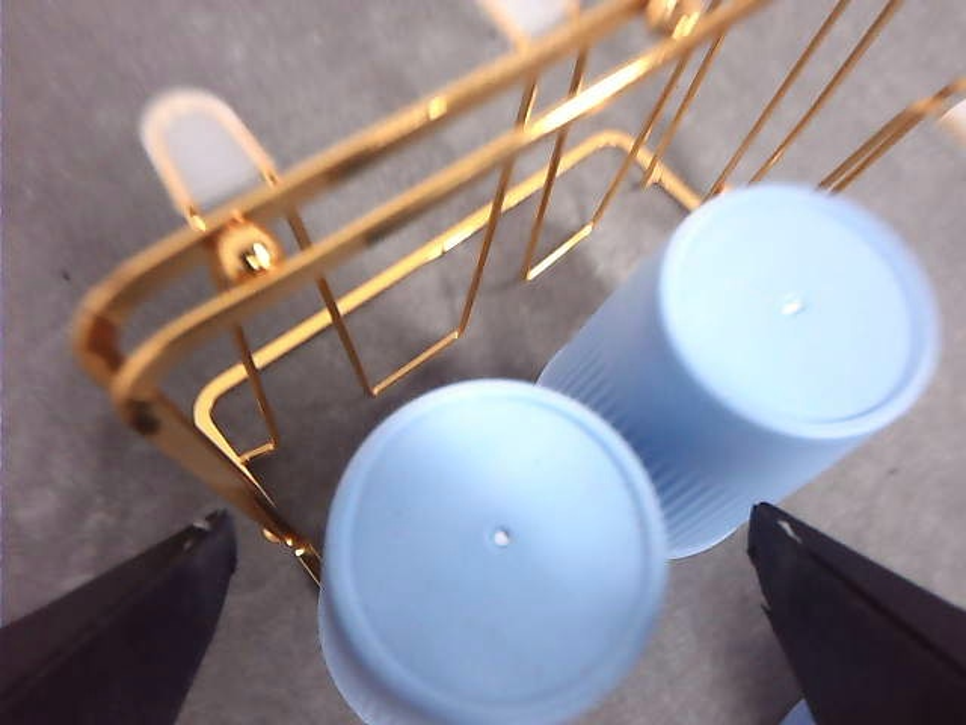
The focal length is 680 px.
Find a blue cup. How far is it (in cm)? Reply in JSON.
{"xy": [773, 339], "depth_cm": 13.5}
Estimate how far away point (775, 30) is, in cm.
37.5
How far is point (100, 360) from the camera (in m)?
0.10
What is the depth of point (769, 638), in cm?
26.1
